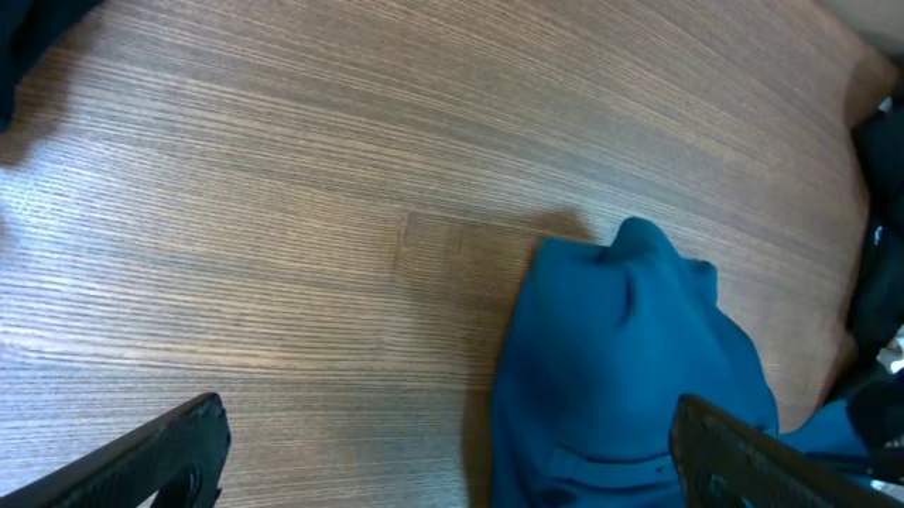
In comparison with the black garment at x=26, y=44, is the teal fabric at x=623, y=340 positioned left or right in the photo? right
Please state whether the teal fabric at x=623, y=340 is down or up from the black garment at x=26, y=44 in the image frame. down
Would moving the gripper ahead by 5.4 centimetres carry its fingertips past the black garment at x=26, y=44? no
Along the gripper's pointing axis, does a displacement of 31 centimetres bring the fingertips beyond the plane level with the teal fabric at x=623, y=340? yes
